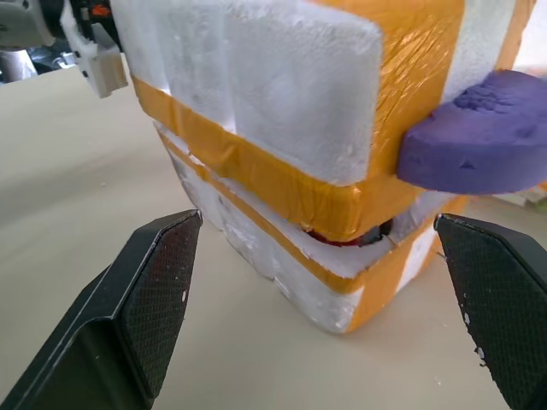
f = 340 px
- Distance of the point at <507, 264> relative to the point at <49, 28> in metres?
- approx. 0.367 m
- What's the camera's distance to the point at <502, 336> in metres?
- approx. 0.071 m
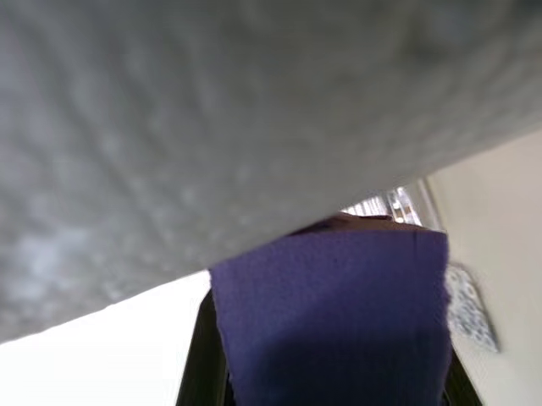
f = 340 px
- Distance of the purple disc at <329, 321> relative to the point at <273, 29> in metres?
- approx. 0.047 m
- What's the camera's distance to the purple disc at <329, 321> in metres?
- approx. 0.059 m
